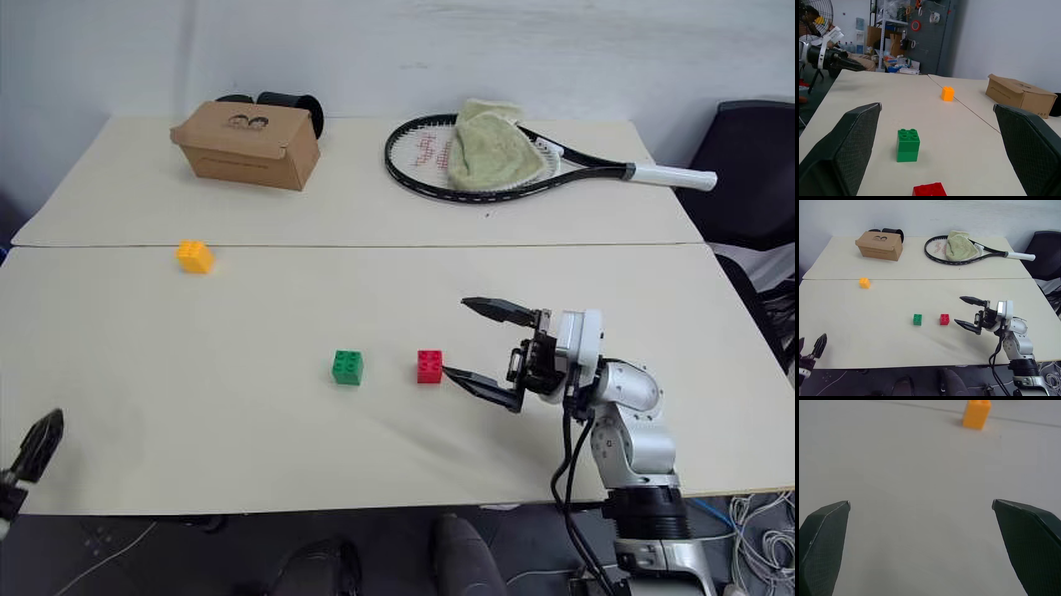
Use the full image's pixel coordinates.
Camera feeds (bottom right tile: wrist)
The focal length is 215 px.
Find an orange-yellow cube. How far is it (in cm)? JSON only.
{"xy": [977, 412], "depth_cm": 30.6}
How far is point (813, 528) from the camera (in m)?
0.067
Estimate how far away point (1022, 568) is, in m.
0.077
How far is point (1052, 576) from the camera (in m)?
0.063
